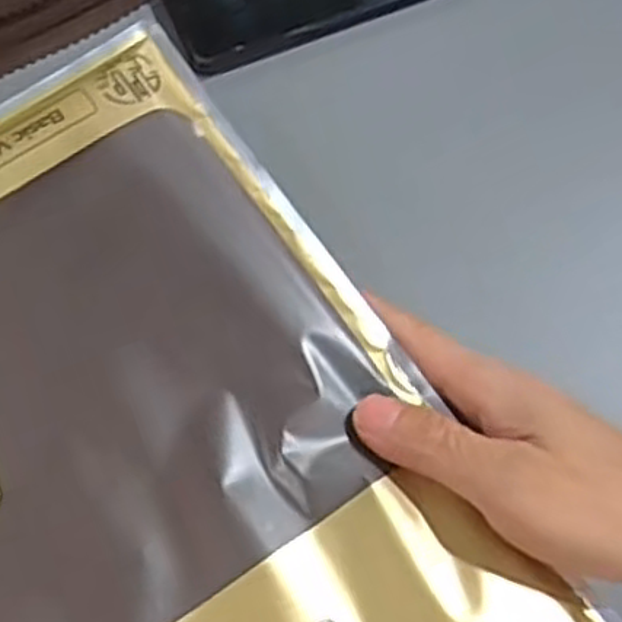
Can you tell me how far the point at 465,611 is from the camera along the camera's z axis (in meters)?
0.309

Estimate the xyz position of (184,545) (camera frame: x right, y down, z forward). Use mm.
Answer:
(-44, 82, 313)

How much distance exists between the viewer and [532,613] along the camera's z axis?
0.310 m

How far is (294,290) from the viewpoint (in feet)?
1.146

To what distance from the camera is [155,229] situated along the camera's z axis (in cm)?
35.2

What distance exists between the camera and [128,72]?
371 mm

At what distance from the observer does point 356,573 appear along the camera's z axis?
0.312 meters

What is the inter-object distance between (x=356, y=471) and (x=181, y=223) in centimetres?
11.5

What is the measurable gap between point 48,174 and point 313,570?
0.181m

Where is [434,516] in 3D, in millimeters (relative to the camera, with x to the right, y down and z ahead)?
(43, 72, 324)

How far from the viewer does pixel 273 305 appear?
0.347m

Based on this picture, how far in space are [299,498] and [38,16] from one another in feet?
1.037

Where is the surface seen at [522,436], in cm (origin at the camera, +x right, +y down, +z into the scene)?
(6.9, 4.2, 31.0)

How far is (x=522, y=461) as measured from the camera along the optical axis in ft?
0.981

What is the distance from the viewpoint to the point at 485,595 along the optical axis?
1.021 ft

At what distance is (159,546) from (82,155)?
0.155 meters

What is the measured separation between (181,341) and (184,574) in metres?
0.085
